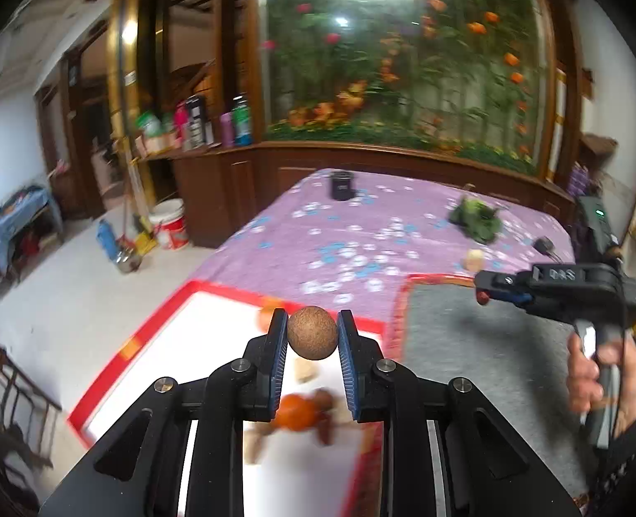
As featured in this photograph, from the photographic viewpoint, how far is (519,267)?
1.259 ft

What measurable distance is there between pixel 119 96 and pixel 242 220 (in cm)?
158.3

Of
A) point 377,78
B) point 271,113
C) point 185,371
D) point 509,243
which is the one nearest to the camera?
point 185,371

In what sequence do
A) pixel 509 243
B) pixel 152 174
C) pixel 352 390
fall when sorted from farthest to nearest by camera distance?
pixel 152 174 → pixel 509 243 → pixel 352 390

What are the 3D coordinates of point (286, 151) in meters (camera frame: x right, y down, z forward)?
(-0.182, -0.634, 1.414)

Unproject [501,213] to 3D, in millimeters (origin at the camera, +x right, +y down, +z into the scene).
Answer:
(521, -127, 579)

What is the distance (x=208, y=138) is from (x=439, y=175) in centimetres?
151.9

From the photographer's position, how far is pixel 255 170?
1521 millimetres

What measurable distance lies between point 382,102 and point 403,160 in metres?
0.356

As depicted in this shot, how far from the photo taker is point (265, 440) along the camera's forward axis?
0.175m

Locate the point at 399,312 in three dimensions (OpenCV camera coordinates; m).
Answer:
(0.103, 0.067, 0.307)

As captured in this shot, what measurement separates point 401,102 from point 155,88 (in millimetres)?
1873

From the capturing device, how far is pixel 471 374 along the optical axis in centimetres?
22.6

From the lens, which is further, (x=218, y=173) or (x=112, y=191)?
(x=112, y=191)

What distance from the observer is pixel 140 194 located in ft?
5.515

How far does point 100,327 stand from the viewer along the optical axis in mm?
1117

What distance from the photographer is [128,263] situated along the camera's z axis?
1.560 meters

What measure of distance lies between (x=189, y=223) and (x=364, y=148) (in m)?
1.339

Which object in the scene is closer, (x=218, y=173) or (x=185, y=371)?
(x=185, y=371)

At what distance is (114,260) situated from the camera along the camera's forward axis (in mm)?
1569

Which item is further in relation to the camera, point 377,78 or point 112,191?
point 112,191

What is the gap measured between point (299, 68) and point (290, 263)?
4.424 ft

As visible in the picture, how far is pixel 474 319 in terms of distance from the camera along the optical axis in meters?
0.291
